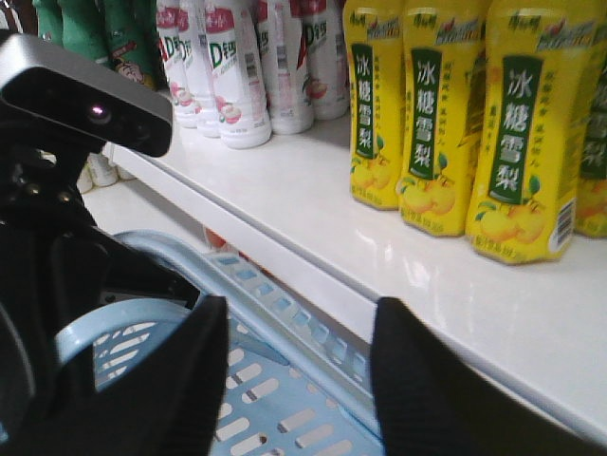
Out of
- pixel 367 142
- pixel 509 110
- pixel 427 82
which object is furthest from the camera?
pixel 367 142

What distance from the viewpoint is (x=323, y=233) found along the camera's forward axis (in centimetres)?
39.7

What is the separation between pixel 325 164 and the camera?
521 millimetres

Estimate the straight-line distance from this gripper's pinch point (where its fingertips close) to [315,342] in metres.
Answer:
0.110

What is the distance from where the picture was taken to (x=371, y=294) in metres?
0.325

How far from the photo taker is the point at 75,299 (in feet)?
0.611

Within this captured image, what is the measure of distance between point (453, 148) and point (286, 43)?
0.294 metres

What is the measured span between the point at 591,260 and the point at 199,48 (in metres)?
0.471

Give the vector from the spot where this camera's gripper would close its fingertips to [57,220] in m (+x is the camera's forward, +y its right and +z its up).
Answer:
(0.085, -0.107, 0.027)

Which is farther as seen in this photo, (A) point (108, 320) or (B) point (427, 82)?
(B) point (427, 82)

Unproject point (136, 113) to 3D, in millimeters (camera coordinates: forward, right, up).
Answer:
(223, -79, 47)

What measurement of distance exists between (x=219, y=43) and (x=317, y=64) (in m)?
0.126

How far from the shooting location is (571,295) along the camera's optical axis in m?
0.300

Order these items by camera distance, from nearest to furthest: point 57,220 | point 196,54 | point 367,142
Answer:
point 57,220
point 367,142
point 196,54

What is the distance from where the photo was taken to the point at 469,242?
359mm

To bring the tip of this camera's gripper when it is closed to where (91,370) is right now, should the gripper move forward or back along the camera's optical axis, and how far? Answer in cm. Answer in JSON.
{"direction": "forward", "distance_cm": 4.2}

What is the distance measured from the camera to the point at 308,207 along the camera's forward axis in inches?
17.29

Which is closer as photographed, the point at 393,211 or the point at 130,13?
the point at 393,211

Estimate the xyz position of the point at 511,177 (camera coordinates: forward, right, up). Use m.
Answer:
(0.303, 0.133, 0.024)

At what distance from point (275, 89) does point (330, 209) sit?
0.720ft

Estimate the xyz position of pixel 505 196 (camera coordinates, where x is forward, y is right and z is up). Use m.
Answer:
(0.311, 0.132, 0.012)

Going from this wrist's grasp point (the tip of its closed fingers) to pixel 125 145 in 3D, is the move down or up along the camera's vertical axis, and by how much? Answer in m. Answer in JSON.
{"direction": "up", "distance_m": 0.062}

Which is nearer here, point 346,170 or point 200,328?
point 200,328

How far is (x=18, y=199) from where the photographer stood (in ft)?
0.639

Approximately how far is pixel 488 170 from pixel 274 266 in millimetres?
190

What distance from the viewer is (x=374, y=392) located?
115mm

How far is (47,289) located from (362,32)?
0.273 m
